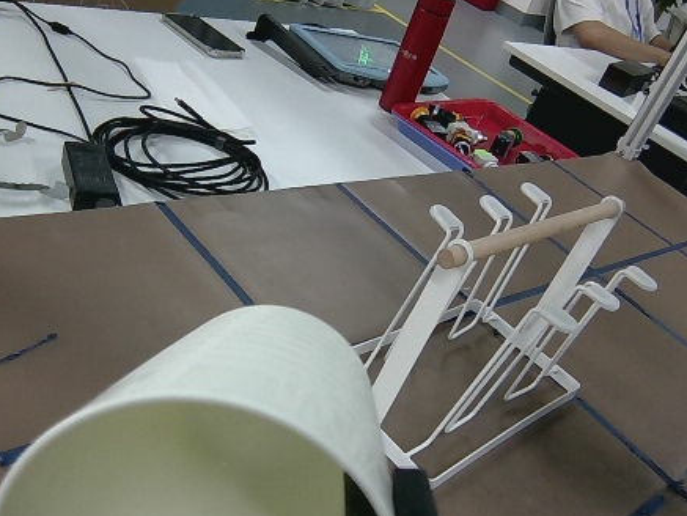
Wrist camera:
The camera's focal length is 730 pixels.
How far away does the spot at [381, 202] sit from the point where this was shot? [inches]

around 34.5 in

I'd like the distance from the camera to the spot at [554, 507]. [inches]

around 22.0 in

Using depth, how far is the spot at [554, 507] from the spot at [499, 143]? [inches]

around 33.9 in

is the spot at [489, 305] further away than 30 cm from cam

yes

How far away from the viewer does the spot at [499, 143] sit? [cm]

around 131.6 cm

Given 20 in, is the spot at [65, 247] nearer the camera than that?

no

